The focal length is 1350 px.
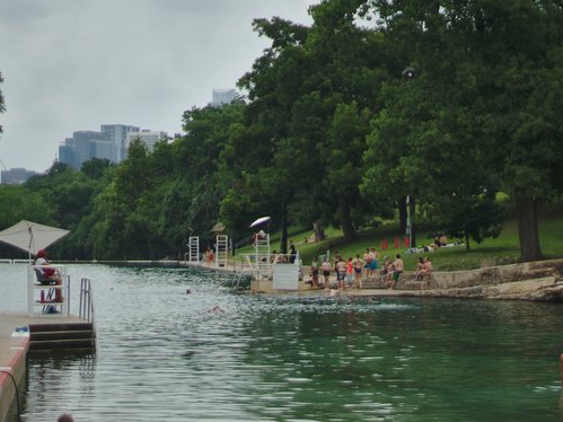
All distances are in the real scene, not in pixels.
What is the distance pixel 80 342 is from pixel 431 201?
31921 mm

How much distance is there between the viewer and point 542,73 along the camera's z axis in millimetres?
60335

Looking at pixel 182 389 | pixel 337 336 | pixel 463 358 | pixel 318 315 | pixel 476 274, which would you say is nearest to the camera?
pixel 182 389

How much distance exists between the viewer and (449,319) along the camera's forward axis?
46.4 metres

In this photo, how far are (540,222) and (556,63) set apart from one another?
1872cm

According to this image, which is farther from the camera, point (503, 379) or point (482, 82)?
point (482, 82)

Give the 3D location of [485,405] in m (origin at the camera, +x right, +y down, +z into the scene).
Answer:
(3.73, 3.56, 24.74)

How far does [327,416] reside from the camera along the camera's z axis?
23430 millimetres

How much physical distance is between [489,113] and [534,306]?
36.7 feet

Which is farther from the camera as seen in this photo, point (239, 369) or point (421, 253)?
point (421, 253)

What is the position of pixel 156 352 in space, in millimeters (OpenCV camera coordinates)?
(-3330, 3762, 35870)

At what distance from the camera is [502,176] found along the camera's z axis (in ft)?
199

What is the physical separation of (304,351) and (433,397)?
1030 cm

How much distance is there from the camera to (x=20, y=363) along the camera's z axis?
25663mm

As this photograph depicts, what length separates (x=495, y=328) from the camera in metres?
42.2

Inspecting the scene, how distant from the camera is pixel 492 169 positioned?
61436 mm

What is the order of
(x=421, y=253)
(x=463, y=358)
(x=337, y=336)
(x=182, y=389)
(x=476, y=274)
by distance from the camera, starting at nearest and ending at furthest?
(x=182, y=389) < (x=463, y=358) < (x=337, y=336) < (x=476, y=274) < (x=421, y=253)

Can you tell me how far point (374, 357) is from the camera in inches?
1333

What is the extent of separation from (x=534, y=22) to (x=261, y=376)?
36689mm

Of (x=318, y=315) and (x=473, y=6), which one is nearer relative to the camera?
(x=318, y=315)

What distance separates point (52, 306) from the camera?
141 ft

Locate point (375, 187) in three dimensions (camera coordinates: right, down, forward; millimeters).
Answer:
(4870, -1206, 70098)

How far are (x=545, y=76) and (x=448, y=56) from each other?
5.26m
